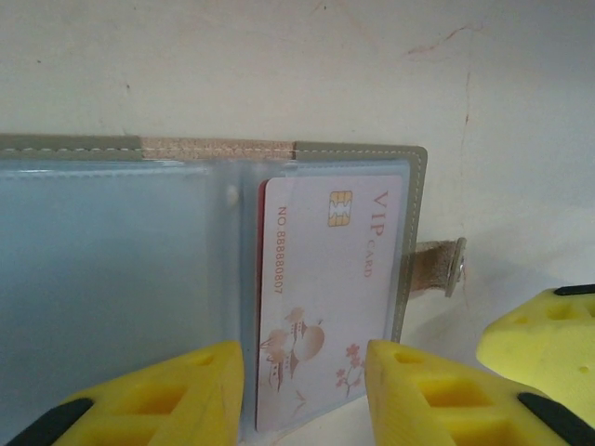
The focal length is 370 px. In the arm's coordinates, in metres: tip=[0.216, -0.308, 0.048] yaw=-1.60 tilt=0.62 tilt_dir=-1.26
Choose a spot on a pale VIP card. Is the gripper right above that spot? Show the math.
Pale VIP card: at (324, 280)
Spot straight below the gripper: (262, 321)
Error right in the image: about 0.023 m
Error up in the image: about 0.008 m
Image right, in the arm's axes = (cos(yaw), sin(yaw)) = (cos(-1.60), sin(-1.60)) = (-0.029, -1.000)
Image up, in the arm's axes = (-sin(yaw), cos(yaw)) = (1.000, -0.029)
Move = error right * image right + error up * image up = 0.023 * (-0.029, -1.000) + 0.008 * (1.000, -0.029) = (0.007, -0.023) m
Target = tip + move = (0.216, -0.308) + (0.007, -0.023) = (0.223, -0.331) m
Length of the move = sqrt(0.007^2 + (-0.023)^2) = 0.024 m
Lined up (within 0.02 m)? 0.024 >= 0.02, so no
